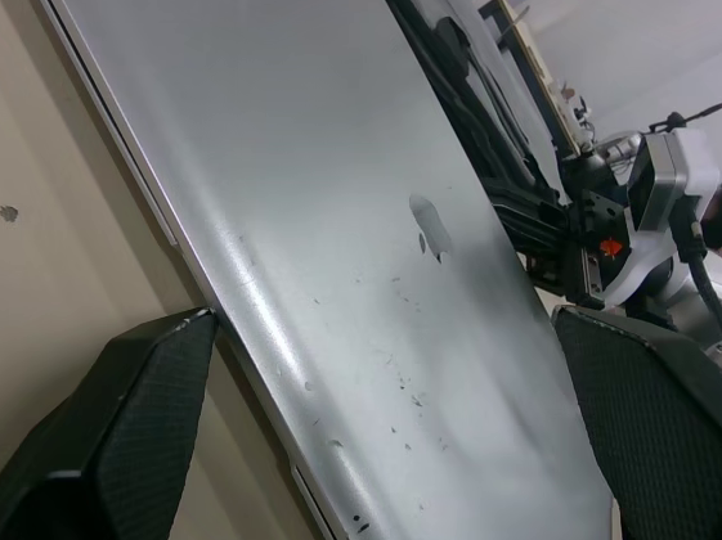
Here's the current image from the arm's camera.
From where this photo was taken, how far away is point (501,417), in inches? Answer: 6.6 in
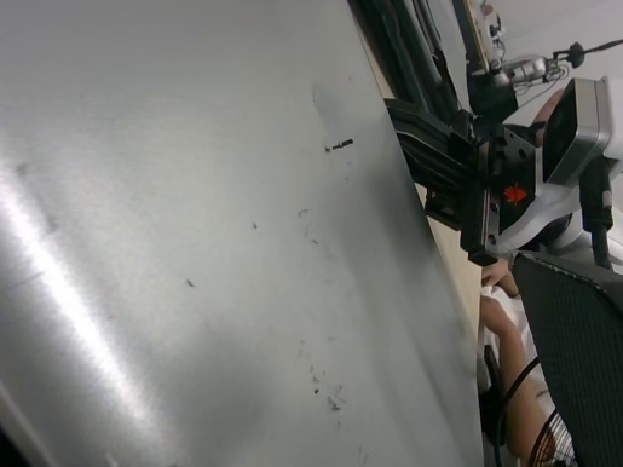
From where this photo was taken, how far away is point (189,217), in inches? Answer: 4.0 in
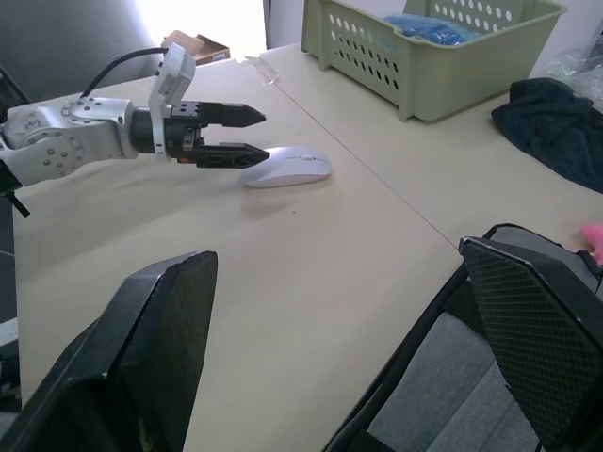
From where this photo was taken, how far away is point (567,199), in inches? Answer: 17.0 in
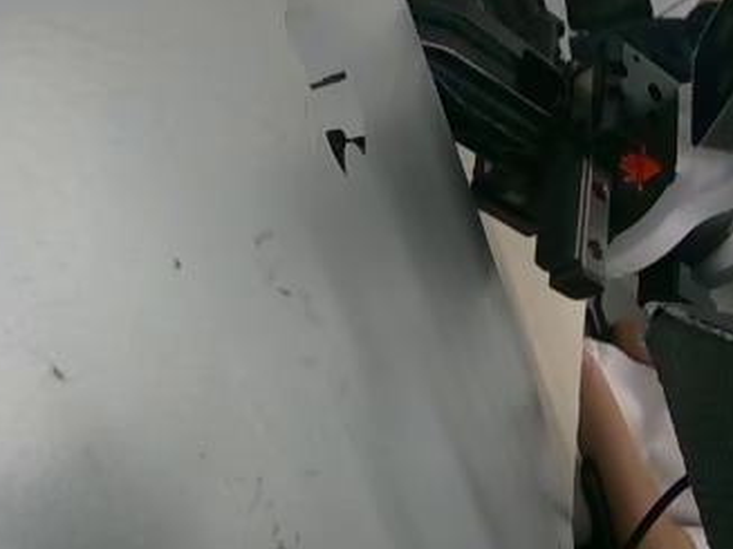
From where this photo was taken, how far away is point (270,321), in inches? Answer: 5.4 in
